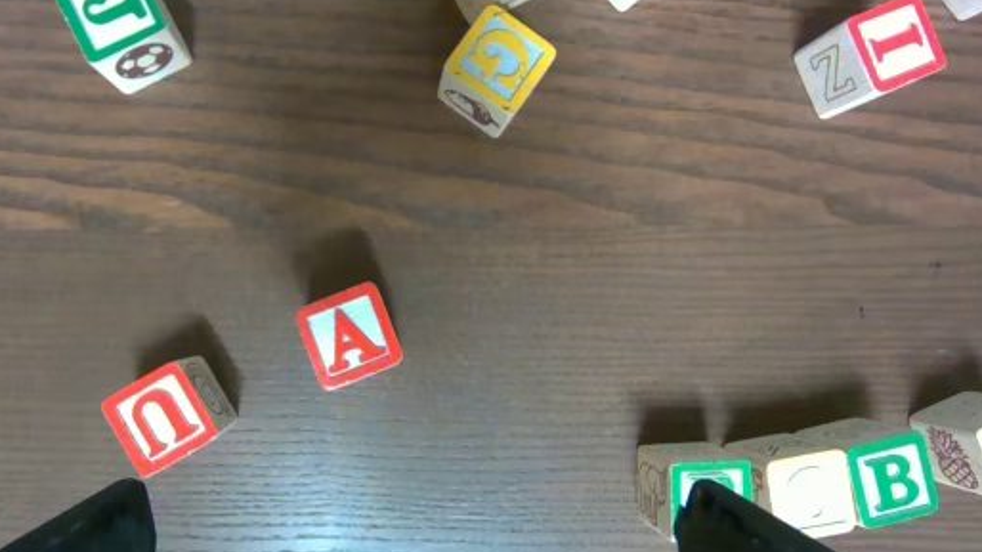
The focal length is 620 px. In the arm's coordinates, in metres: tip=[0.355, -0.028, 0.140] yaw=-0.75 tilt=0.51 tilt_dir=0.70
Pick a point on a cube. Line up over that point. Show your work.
Cube: pixel (352, 335)
Where the gripper would land: (384, 403)
Gap right in the picture ≈ -0.011 m
Gap up in the picture ≈ 0.027 m
Picture right, in the arm's axes = (cos(yaw), sin(yaw)) = (cos(-0.75), sin(-0.75)) = (0.732, -0.682)
Picture up, in the arm's axes = (-sin(yaw), cos(yaw)) = (0.682, 0.732)
Move = gap right × picture right + gap up × picture up = -0.011 × (0.732, -0.682) + 0.027 × (0.682, 0.732) = (0.010, 0.027) m
New position = tip + move = (0.355, -0.028) + (0.010, 0.027) = (0.365, -0.001) m
Distance to move = √(0.010² + 0.027²) = 0.029 m
Lined up to begin with (within 0.02 m)? 0.029 ≥ 0.02, so no
